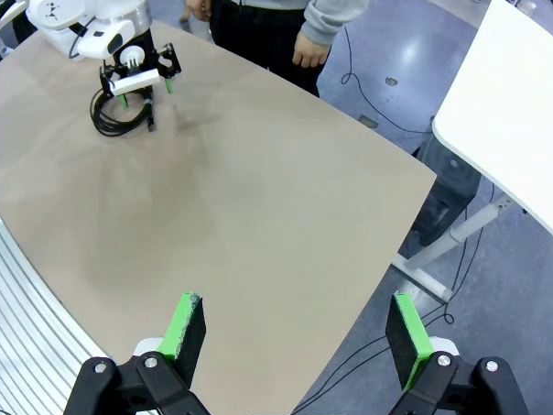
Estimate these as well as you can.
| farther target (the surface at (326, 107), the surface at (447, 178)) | The surface at (447, 178). |
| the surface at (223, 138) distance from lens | 23.2 inches. |
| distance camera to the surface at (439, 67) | 80.7 inches. |
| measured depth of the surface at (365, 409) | 46.7 inches. |
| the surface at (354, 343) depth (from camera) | 52.1 inches. |
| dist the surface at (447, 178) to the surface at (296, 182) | 33.8 inches. |
